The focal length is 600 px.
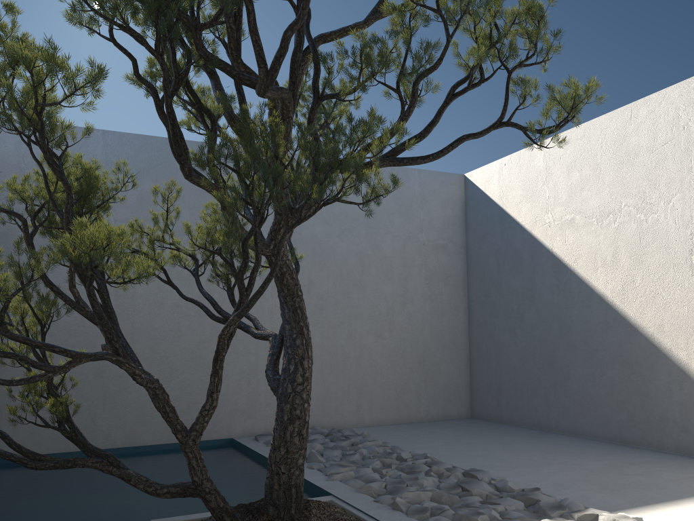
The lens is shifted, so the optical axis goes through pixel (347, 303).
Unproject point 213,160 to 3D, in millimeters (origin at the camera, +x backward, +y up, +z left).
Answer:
(-2156, 516, 479)

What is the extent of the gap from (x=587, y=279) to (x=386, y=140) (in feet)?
12.2

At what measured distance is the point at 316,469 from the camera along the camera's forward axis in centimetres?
413

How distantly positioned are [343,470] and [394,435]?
65.0 inches

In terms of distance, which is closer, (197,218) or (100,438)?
(100,438)

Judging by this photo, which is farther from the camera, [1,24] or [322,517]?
[322,517]

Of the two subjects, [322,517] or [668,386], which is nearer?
[322,517]

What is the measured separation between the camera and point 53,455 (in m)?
4.91

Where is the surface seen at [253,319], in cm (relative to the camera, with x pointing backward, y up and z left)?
(-310, -8, 48)

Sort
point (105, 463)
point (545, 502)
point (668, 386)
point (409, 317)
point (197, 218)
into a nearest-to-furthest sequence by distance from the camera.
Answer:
point (105, 463) < point (545, 502) < point (668, 386) < point (197, 218) < point (409, 317)

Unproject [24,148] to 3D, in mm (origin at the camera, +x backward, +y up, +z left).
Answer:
(-4965, 1284, 2669)

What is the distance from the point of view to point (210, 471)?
171 inches

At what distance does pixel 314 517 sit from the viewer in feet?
8.78

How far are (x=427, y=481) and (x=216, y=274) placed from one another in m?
1.75

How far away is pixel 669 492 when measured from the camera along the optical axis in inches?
133

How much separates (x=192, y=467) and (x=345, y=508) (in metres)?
1.03

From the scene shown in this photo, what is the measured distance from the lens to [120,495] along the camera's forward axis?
3.70 m

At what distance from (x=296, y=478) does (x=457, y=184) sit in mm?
4895

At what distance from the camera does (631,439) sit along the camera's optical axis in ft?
15.7

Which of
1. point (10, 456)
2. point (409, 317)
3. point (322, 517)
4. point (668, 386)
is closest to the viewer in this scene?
point (10, 456)

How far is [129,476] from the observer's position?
98.9 inches

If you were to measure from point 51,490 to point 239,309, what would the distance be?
247 cm

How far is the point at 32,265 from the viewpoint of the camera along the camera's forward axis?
1837mm
